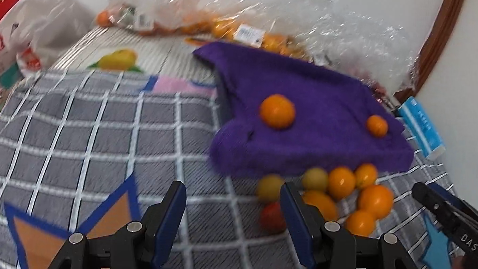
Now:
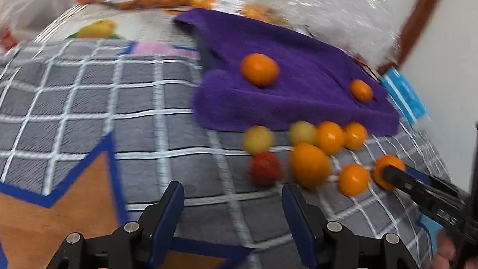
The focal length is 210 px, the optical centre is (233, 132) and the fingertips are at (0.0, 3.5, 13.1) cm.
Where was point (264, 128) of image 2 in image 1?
[278, 175]
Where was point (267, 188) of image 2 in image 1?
[275, 234]
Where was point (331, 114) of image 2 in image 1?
[344, 159]
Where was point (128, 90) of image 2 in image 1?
[149, 132]
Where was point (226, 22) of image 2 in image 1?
[246, 57]
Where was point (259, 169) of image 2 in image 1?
[270, 216]
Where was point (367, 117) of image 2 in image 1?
[380, 157]
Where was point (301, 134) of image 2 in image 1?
[313, 181]
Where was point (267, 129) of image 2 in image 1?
[280, 177]
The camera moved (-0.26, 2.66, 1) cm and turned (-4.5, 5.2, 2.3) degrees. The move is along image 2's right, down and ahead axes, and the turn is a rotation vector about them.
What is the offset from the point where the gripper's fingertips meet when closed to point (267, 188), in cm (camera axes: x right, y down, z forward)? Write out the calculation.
Match in image 1: (275, 234)
Lens distortion: too large to triangulate
Depth by eye ≈ 15.2 cm
Right of the camera ≈ 2.5 cm
Down from the camera ≈ 4.2 cm
Offset = (right, down, depth) - fingertips = (2.5, 4.2, 15.2) - (0.0, 3.5, 13.1) = (2.5, 0.7, 2.1) cm
Would the fingertips close on that exact spot? no
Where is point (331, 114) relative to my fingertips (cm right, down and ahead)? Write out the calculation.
Match in image 1: (344, 159)
Lens distortion: too large to triangulate
Depth by eye ≈ 20.2 cm
Right of the camera ≈ 10.2 cm
Down from the camera ≈ -1.9 cm
Offset = (right, down, depth) - fingertips = (10.2, -1.9, 20.2) - (0.0, 3.5, 13.1) = (10.2, -5.4, 7.1) cm
Would the fingertips close on that exact spot? no
